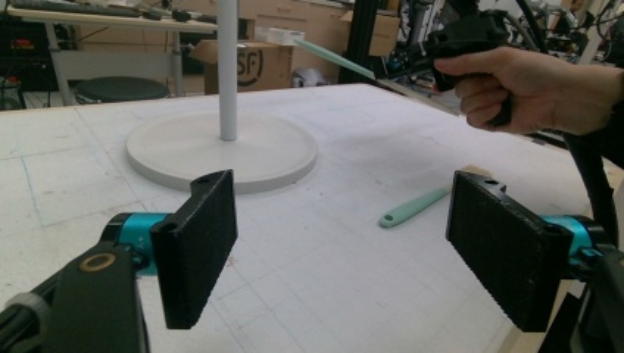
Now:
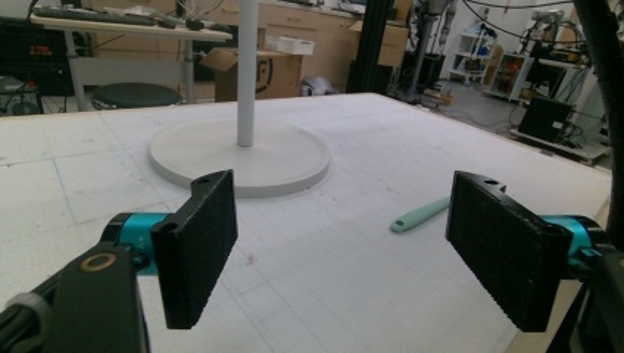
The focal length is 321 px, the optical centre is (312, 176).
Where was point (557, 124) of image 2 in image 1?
hidden
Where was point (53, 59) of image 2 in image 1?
[35, 53]
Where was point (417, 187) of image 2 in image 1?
[407, 179]
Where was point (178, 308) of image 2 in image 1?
on the gripper
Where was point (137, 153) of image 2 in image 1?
[114, 150]
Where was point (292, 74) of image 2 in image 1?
[282, 66]
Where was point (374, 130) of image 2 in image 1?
[364, 121]
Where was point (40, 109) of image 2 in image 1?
[22, 105]
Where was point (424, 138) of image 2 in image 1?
[415, 129]
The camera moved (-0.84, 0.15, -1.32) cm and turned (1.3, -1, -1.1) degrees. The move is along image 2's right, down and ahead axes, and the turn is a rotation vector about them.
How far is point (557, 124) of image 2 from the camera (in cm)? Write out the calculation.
In image 1: hidden, so can't triangulate
Depth ≈ 254.9 cm
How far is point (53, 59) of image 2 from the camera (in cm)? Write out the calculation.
In image 1: (35, 53)
Lens distortion: small
Corrected for the turn = (35, 53) rotated by (-1.3, 1, 1.1) degrees = (49, 58)
Parallax in x = 49 - 53 = -4 px, too small to triangulate
Depth ≈ 216.2 cm
